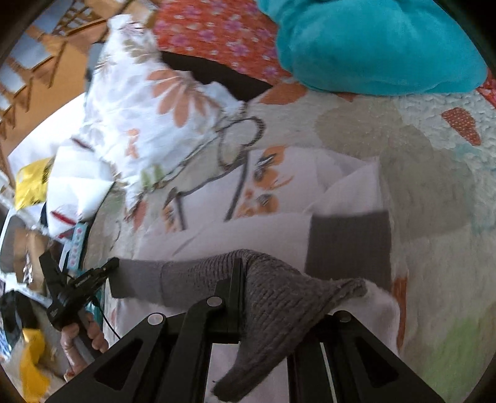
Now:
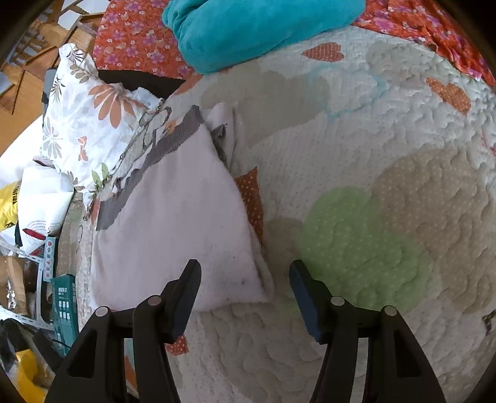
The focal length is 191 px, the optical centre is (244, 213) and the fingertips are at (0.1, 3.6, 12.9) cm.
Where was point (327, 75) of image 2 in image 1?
[471, 164]
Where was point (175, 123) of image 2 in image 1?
[284, 152]
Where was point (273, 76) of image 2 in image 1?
[418, 137]
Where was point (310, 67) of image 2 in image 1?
[454, 141]
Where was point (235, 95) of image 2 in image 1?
[372, 142]
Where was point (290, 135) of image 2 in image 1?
[443, 243]
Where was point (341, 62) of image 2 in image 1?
[480, 149]
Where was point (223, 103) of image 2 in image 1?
[355, 147]
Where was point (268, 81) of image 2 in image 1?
[413, 142]
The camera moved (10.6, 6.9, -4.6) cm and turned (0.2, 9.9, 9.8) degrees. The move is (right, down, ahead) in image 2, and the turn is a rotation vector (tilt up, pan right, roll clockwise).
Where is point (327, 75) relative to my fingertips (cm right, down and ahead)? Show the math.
Match in image 1: (471, 164)
Lens distortion: too large to triangulate
Depth by eye ≈ 15.8 cm
Right of the camera ≈ 9.3 cm
Down from the camera ≈ -15.6 cm
From the fingertips = (right, down, depth) - fingertips = (9.3, -15.6, 15.8) - (0.1, 3.6, 12.9) = (9.2, -19.2, 2.9) cm
Between the fingers? no
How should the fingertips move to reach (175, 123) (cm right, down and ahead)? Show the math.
Match in image 1: (284, 152)
Lens distortion: too large to triangulate
Depth by eye ≈ 27.3 cm
Right of the camera ≈ -11.3 cm
Down from the camera ≈ -14.7 cm
From the fingertips = (right, down, depth) - fingertips = (-11.3, -14.7, 27.3) - (0.1, 3.6, 12.9) = (-11.4, -18.3, 14.4) cm
Between the fingers? no
